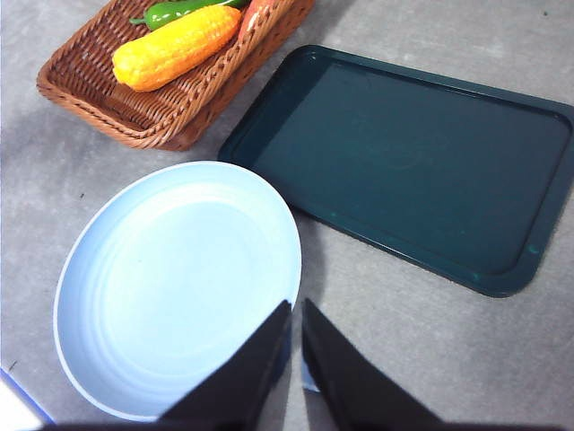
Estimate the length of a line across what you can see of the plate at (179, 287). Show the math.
Physical size ≈ 19.1 cm
Opposite edges: (62, 367), (276, 191)
Apparent size = √((276 - 62)² + (367 - 191)²) = 277 px
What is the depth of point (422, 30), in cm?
38.1
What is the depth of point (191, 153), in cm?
38.3
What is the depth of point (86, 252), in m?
0.340
